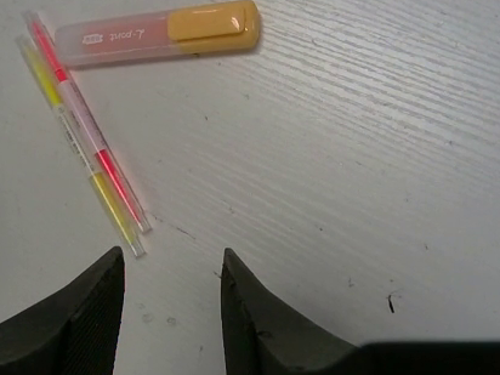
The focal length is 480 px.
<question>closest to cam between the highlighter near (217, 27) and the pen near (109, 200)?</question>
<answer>The highlighter.</answer>
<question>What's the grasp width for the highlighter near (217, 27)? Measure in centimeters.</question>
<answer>2 cm.</answer>
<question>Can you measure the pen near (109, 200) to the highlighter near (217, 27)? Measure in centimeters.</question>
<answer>11 cm.</answer>
